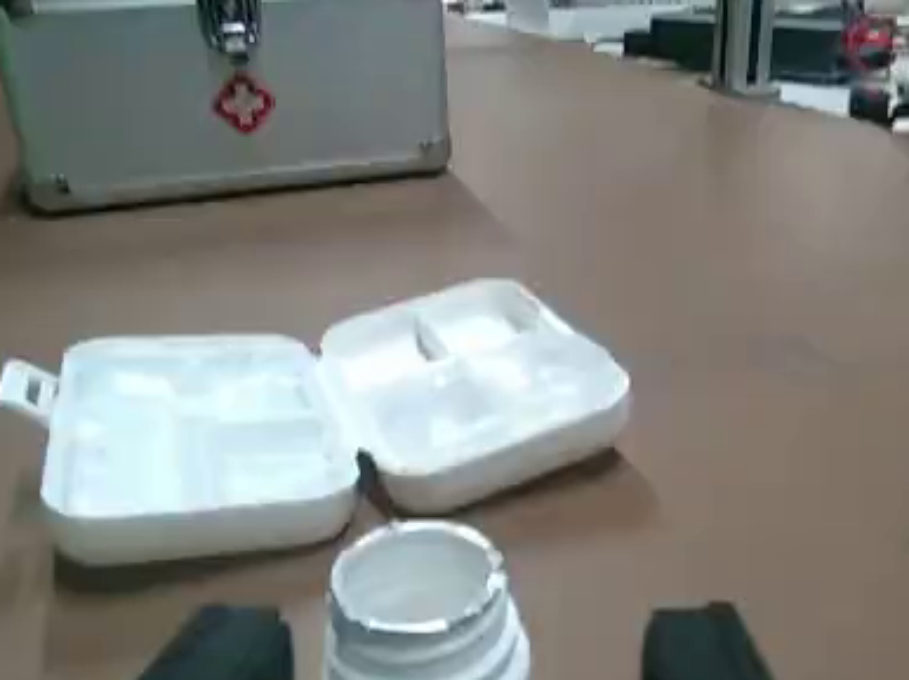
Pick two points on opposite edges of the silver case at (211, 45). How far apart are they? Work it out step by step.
Actual span ≈ 24.1 cm
Opposite edges: (1, 66), (441, 23)
Span in the image = √((441 − 1)² + (66 − 23)²) = 442 px
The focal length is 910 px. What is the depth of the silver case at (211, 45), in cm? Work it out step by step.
Depth = focal length × actual span ÷ span in the image = 910 × 24.1 ÷ 442 = 49.6 cm
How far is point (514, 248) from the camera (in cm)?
44.8
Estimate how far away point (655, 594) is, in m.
0.213
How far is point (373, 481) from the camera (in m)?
0.256
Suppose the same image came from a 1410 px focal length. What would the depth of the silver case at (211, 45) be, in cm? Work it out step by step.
Depth = focal length × actual span ÷ span in the image = 1410 × 24.1 ÷ 442 = 76.9 cm
